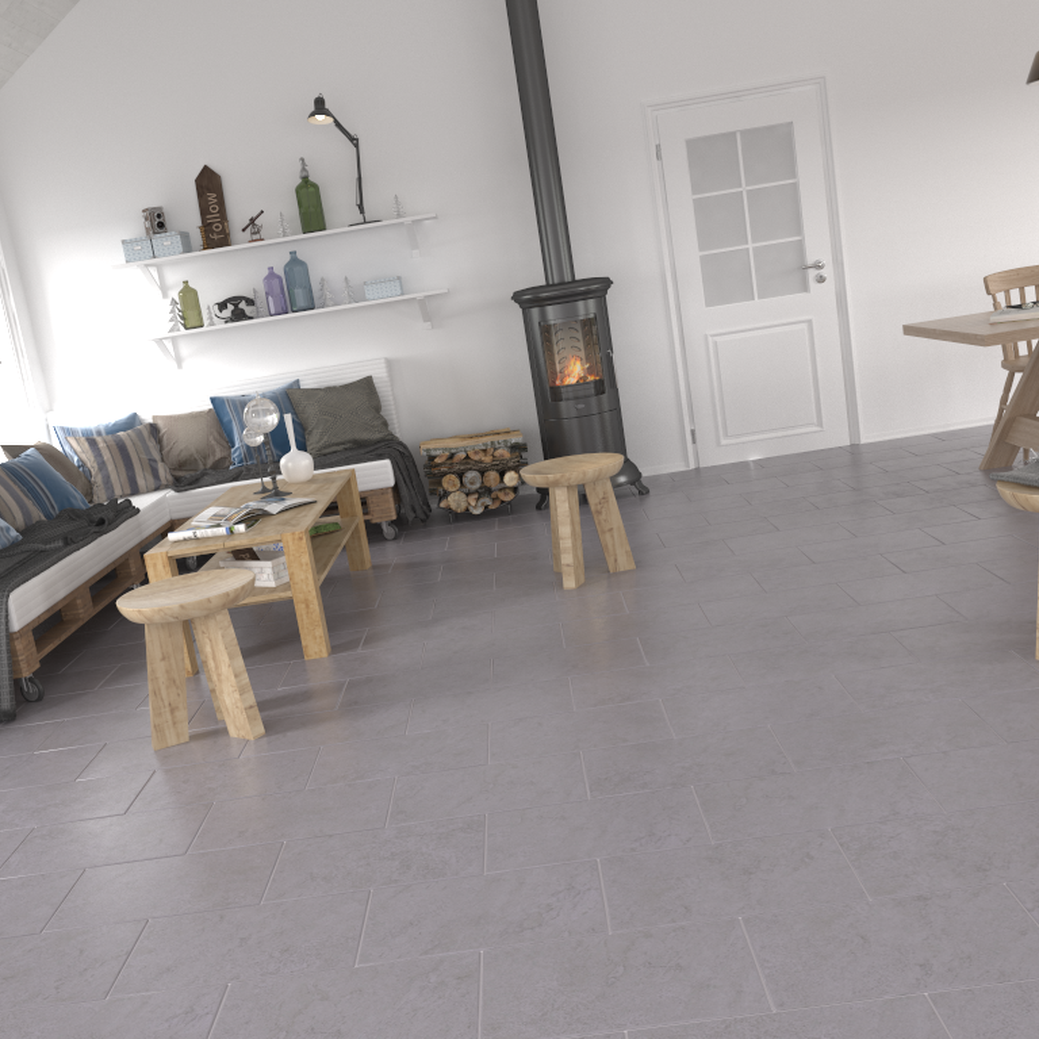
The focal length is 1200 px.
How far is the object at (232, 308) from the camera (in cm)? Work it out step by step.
Edge pixels: (213, 312), (255, 305)
True span: about 23.9 cm
Span in pixels = sqrt((255 - 213)^2 + (312 - 305)^2) = 43 px
Distance = focal length * true span / span in pixels = 1200 * 23.9 / 43 = 667.0 cm
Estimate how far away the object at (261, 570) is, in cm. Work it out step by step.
Edge pixels: (219, 566), (286, 563)
True span: about 25.9 cm
Span in pixels = sqrt((286 - 219)^2 + (566 - 563)^2) = 67 px
Distance = focal length * true span / span in pixels = 1200 * 25.9 / 67 = 463.9 cm
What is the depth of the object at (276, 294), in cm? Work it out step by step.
Edge pixels: (270, 267), (280, 315)
True span: about 27.5 cm
Span in pixels = sqrt((280 - 270)^2 + (315 - 267)^2) = 49 px
Distance = focal length * true span / span in pixels = 1200 * 27.5 / 49 = 673.5 cm
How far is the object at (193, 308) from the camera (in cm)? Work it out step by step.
Edge pixels: (185, 280), (195, 328)
True span: about 27.6 cm
Span in pixels = sqrt((195 - 185)^2 + (328 - 280)^2) = 49 px
Distance = focal length * true span / span in pixels = 1200 * 27.6 / 49 = 675.9 cm
